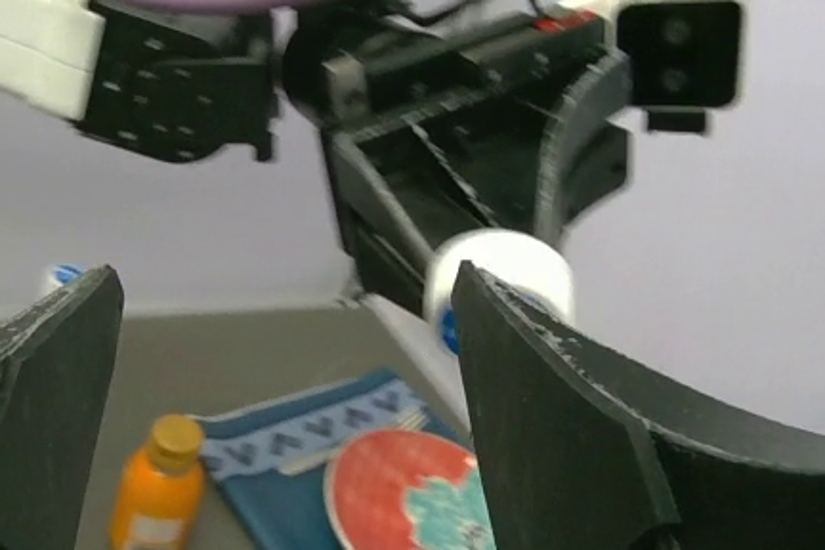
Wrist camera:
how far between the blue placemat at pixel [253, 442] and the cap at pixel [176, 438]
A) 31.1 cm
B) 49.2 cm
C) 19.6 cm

C) 19.6 cm

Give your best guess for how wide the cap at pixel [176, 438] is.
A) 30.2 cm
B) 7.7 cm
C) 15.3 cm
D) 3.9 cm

D) 3.9 cm

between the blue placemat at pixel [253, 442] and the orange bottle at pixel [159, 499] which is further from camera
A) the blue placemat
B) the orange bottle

A) the blue placemat

